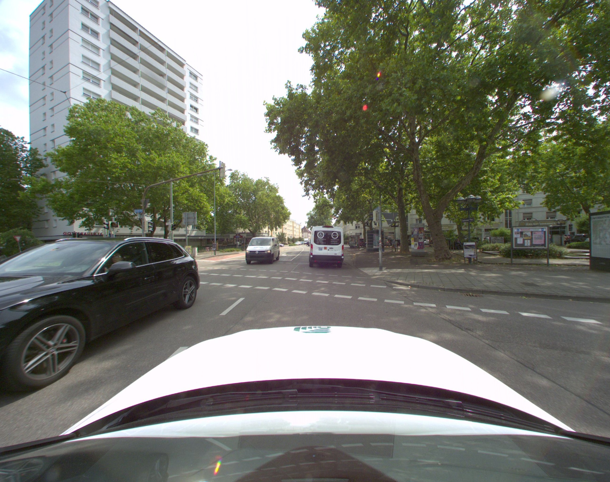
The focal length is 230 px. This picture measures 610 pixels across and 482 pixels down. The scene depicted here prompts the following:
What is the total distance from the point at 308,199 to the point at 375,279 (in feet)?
63.1

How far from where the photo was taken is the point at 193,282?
5.73 m

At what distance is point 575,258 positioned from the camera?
524 inches

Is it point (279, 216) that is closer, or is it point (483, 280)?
point (483, 280)

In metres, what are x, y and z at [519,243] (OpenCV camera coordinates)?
(10.82, 0.19, 11.76)

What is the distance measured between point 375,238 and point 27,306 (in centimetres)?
2827

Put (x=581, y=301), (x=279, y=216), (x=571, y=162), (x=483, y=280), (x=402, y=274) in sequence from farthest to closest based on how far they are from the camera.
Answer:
1. (x=279, y=216)
2. (x=571, y=162)
3. (x=402, y=274)
4. (x=483, y=280)
5. (x=581, y=301)

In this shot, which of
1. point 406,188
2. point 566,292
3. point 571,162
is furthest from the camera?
point 406,188

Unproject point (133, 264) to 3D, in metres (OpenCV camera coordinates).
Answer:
(-2.81, 0.40, 3.65)

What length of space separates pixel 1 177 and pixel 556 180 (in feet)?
263

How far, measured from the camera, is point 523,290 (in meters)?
6.62

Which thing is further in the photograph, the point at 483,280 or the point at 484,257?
the point at 484,257

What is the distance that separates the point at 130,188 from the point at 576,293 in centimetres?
3824

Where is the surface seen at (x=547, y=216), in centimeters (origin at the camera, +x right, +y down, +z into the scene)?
(5131, -493, 4922)

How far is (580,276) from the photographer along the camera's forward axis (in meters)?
8.29

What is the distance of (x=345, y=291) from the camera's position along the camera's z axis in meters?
7.01

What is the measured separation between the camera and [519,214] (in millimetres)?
51147

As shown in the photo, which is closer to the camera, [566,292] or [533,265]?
[566,292]

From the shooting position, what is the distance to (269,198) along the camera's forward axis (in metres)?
58.3

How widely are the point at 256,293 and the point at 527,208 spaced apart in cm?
6691

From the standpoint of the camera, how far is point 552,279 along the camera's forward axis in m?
7.89

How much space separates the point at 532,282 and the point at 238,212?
190 feet

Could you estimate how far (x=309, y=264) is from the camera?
15709 mm
